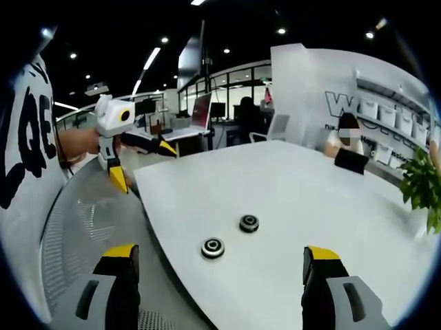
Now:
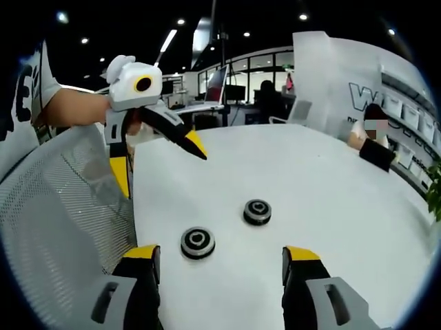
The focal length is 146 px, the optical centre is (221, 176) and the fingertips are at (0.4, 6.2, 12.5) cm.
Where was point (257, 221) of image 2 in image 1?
[249, 229]
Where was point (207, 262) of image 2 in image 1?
[220, 261]
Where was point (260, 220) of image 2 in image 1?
[252, 228]
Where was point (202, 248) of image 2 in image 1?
[216, 250]
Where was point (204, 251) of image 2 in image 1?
[218, 253]
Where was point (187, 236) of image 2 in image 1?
[205, 243]
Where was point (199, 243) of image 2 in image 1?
[214, 248]
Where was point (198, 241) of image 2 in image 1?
[213, 246]
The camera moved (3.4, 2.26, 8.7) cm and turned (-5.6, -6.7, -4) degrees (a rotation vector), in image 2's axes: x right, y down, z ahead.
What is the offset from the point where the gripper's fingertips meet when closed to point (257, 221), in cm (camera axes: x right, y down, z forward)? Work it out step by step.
In image 1: (249, 229)
Lens distortion: small
Without the rotation = (249, 229) rotated by (5.6, 6.7, 4) degrees = (263, 217)
Parallax in x = 263 - 257 = 6 px, too small to triangulate
Estimated depth: about 19.8 cm
Right of the camera: about 5.1 cm
Down from the camera: about 6.4 cm
Offset = (right, down, depth) - fingertips = (5.1, 6.4, 19.8) - (0.4, 6.2, 12.5) = (4.7, 0.2, 7.3) cm
If I closed now, would that point be between the fingertips? no
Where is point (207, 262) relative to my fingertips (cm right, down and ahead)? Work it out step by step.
In image 1: (220, 261)
Lens distortion: noticeable, but triangulation still works here
Without the rotation = (220, 261) rotated by (5.6, 6.7, 4) degrees = (232, 243)
Parallax in x = 232 - 207 = 25 px
Pixels from centre = 232 - 221 = 11 px
Depth = (focal length * move right - pixels from centre * move ahead) / parallax = (146 * 3.4 - 11 * 8.7) / 25 = (496.4 - 95.7) / 25 = 400.7 / 25 = 16.0 cm
Right of the camera: about -1.7 cm
Down from the camera: about 10.9 cm
Offset = (right, down, depth) - fingertips = (-1.7, 10.9, 16.0) - (0.4, 6.2, 12.5) = (-2.1, 4.7, 3.5) cm
If I closed now, would that point be between the fingertips? no
